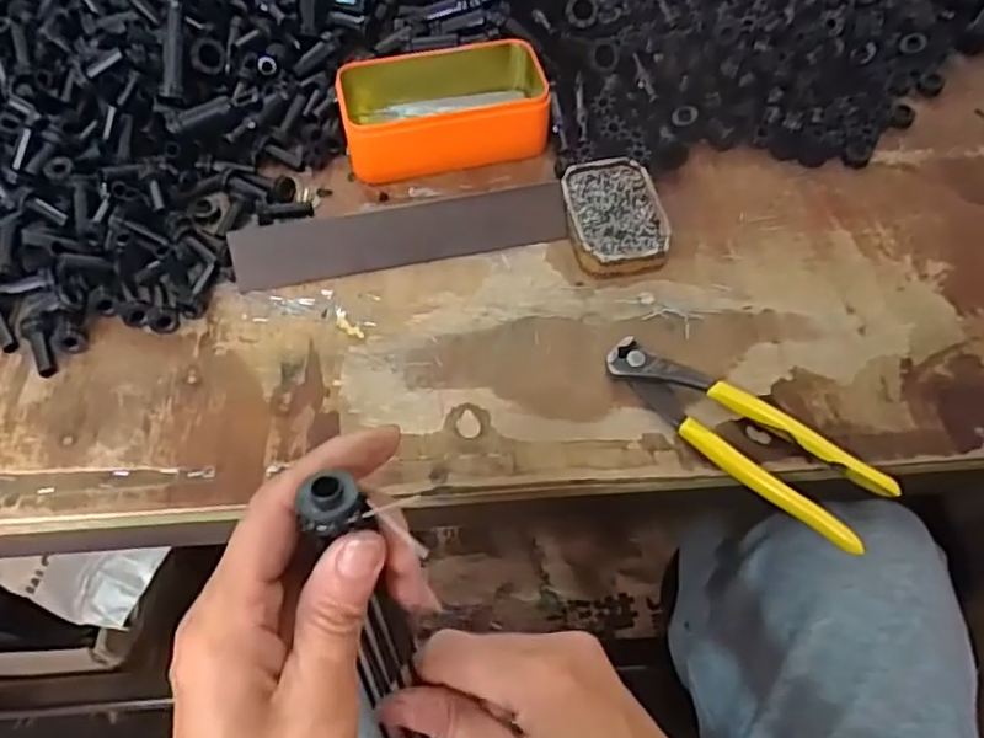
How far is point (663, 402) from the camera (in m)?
0.41
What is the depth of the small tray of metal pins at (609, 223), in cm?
50.7
